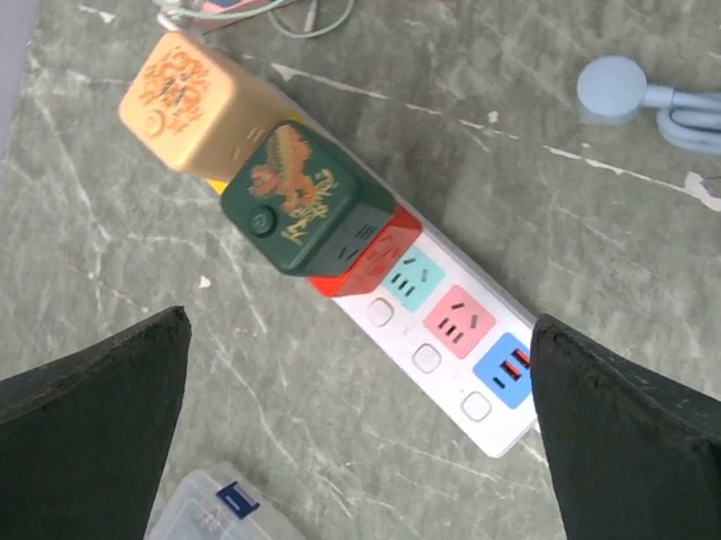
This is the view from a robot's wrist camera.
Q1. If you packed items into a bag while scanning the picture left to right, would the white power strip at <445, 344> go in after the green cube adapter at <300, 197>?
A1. Yes.

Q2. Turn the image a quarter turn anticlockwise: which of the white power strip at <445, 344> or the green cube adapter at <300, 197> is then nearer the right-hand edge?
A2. The white power strip.

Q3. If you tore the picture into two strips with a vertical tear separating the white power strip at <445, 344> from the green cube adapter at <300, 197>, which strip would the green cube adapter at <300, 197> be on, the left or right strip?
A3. Left.

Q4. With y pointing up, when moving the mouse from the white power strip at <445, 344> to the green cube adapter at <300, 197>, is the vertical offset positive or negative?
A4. Positive.

